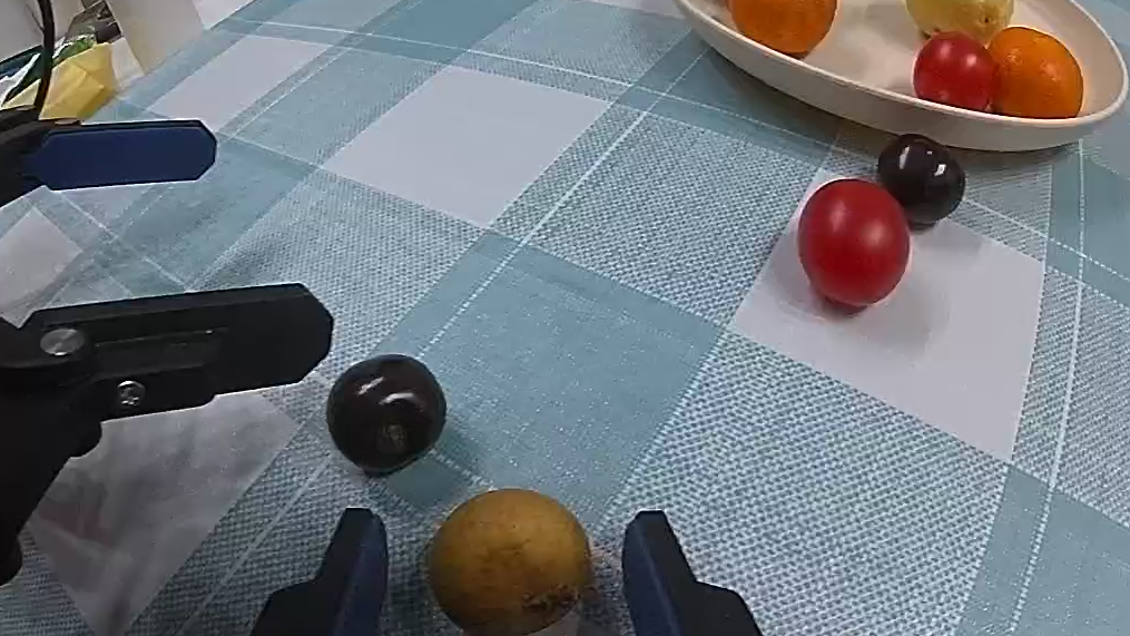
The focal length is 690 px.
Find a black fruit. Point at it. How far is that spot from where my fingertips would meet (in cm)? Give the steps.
Where the fingertips would meet: pixel (508, 554), depth ≈ 12.9 cm
Black fruit: pixel (385, 405), depth ≈ 13.7 cm
Forward = object depth - fingertip depth = 13.7 - 12.9 = 0.8 cm
Right of the fingertips ≈ -2.5 cm
Down from the fingertips ≈ -2.8 cm
Total distance = sqrt(forward^2 + right^2 + down^2) = sqrt(0.8^2 + (-2.5)^2 + (-2.8)^2) = 3.8 cm
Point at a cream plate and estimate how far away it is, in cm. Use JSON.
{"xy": [855, 85], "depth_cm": 16.2}
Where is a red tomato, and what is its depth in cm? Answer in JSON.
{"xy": [848, 231], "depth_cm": 13.7}
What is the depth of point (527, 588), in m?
0.107
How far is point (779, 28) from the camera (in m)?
0.201
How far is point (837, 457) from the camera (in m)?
0.132
